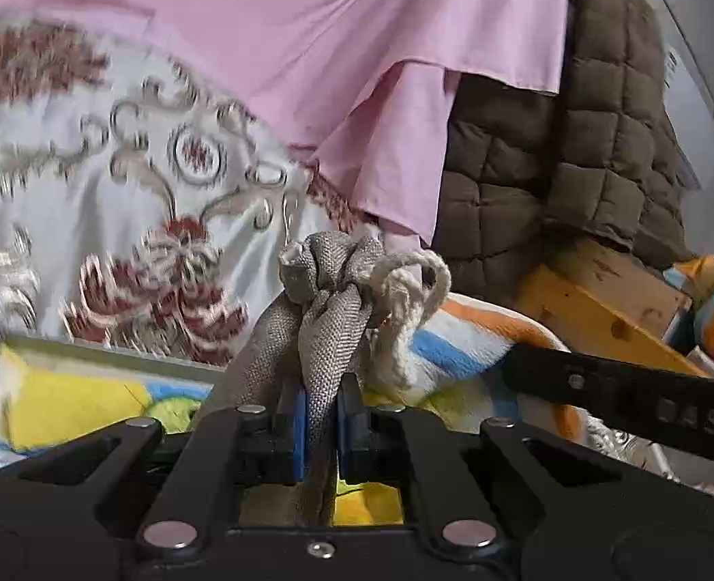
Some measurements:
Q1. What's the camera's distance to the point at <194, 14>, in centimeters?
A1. roughly 69.4 centimeters

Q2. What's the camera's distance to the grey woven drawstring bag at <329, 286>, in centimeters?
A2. roughly 15.9 centimeters

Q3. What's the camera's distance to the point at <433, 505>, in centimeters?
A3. roughly 6.9 centimeters

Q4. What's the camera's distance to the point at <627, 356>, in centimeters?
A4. roughly 60.1 centimeters

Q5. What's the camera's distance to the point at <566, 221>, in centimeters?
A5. roughly 65.2 centimeters

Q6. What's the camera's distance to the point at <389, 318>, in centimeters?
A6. roughly 15.6 centimeters

